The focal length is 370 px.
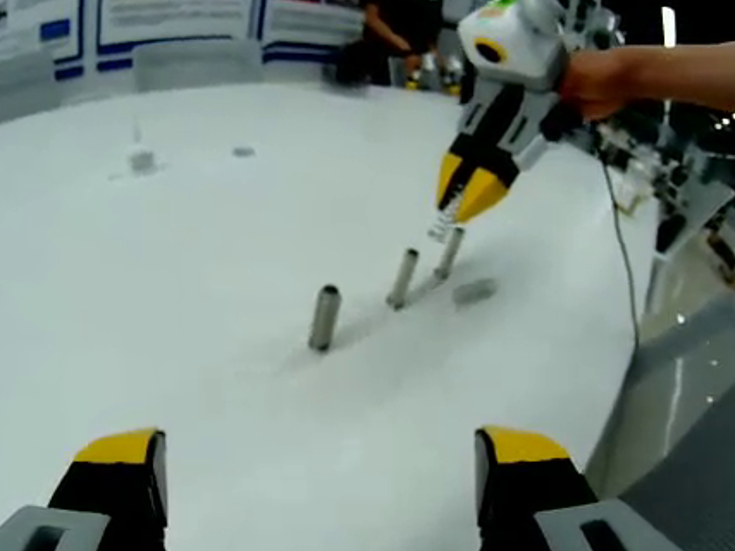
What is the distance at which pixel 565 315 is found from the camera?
0.380m

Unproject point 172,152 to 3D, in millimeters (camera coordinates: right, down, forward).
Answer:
(-303, -196, 496)

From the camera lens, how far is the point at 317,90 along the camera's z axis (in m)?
1.066

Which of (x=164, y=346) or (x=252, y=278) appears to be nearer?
(x=164, y=346)

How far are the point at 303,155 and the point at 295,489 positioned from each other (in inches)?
19.91

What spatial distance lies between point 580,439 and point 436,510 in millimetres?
150

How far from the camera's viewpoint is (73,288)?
0.245m

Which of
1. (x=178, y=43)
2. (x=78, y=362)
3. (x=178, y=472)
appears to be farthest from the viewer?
(x=178, y=43)

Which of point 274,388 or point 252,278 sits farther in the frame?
point 252,278

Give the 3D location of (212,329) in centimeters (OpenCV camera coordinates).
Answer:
(-11.7, 4.2, 25.9)

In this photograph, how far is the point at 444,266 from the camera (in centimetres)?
37.1

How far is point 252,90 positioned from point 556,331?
39.40 inches

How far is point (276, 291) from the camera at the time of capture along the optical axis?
309 millimetres

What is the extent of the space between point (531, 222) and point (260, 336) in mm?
479

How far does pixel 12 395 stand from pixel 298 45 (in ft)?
8.465

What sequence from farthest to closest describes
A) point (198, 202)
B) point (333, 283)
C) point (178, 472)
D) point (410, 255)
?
1. point (198, 202)
2. point (333, 283)
3. point (410, 255)
4. point (178, 472)

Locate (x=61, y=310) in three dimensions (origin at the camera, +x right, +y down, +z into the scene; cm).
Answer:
(-25.1, 3.2, 22.3)

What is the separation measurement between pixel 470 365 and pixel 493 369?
0.073 ft

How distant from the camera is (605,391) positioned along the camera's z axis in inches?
11.66

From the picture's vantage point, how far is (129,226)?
330 mm

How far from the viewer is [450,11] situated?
89.08 inches

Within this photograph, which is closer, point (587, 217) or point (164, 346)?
point (164, 346)

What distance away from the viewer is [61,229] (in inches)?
11.63
